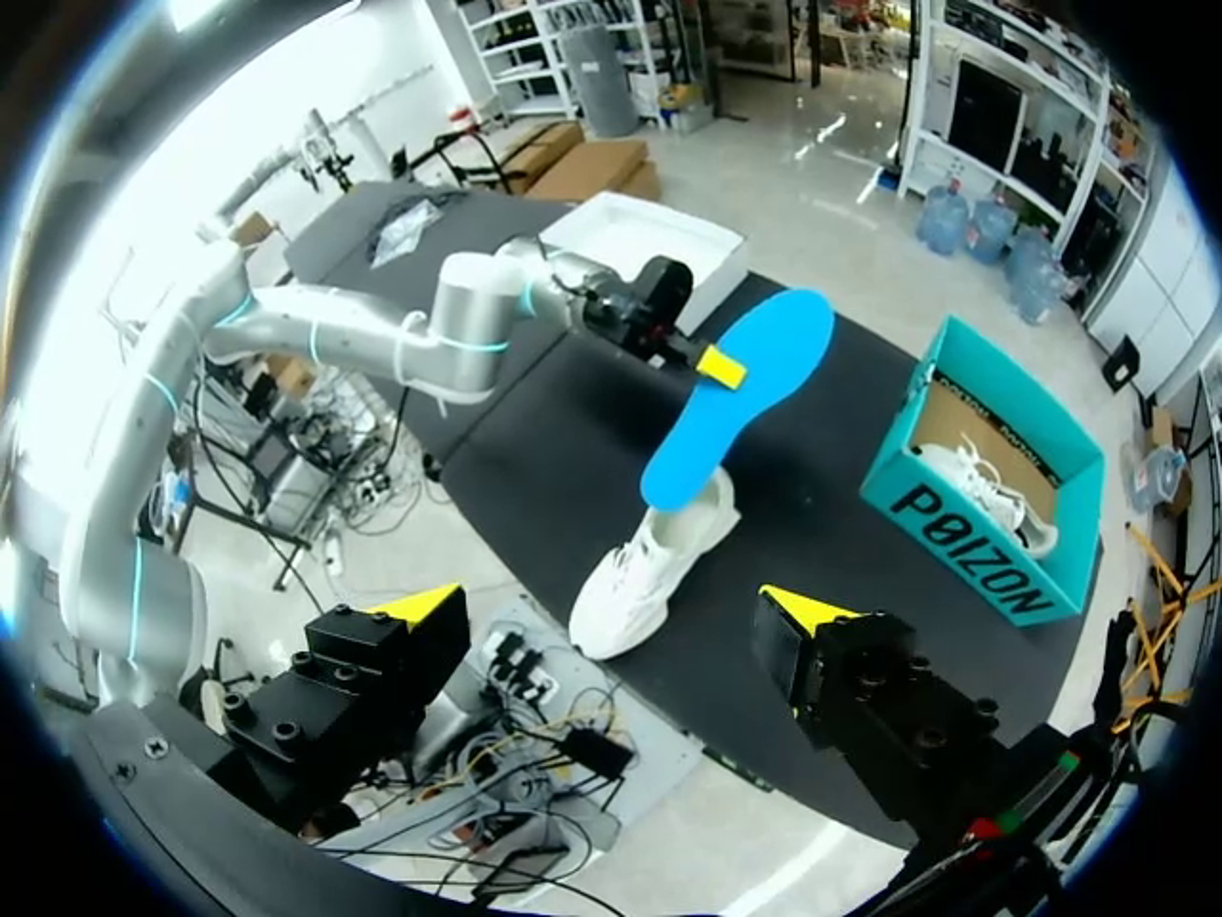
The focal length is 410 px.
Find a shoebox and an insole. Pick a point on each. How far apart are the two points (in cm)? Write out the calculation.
Shoebox: at (955, 541), depth ≈ 38.5 cm
Insole: at (734, 394), depth ≈ 35.8 cm
Offset across the image ≈ 38.4 cm
Depth offset = 38.5 - 35.8 = 2.7 cm
Straight-line distance = sqrt(offset across the image^2 + depth offset^2) = sqrt(38.4^2 + 2.7^2) = 38.5 cm
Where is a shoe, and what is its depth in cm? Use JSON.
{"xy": [640, 574], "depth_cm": 42.8}
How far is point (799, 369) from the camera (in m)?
0.330
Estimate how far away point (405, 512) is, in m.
1.561
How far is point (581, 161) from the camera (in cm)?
188.2
